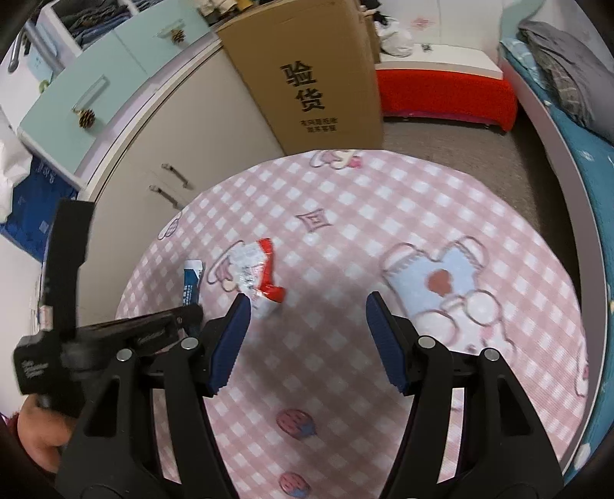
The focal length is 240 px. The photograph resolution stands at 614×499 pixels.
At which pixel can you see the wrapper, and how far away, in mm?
(257, 272), 203 mm

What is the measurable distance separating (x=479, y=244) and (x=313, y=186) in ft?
0.521

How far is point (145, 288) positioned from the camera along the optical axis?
0.805ft

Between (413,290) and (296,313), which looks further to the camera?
(296,313)

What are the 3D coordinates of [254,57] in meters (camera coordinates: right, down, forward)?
(-0.185, -0.603, 0.615)

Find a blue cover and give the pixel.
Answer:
(587, 153)

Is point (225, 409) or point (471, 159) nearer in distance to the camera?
point (225, 409)

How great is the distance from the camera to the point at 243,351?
6.91 inches

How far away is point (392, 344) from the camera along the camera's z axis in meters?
0.081

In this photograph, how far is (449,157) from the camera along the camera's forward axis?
0.970m

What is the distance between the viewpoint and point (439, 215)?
0.173 metres

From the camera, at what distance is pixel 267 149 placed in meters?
0.978

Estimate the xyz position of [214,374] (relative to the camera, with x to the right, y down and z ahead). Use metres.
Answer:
(-0.032, 0.046, 0.065)

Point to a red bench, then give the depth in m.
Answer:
[445, 96], 0.861 m

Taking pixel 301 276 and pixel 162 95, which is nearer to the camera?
pixel 301 276

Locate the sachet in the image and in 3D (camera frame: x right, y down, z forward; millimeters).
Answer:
(191, 280), at (-118, 44, 213)

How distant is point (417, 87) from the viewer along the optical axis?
87.7cm

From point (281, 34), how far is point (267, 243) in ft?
2.283

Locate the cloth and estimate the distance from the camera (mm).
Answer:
(345, 214), 201 mm

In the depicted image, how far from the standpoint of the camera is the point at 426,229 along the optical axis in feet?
0.565

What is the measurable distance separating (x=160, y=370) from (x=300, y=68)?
33.07 inches

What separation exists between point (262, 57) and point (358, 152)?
2.209ft

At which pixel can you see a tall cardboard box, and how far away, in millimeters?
(307, 84), 705 millimeters
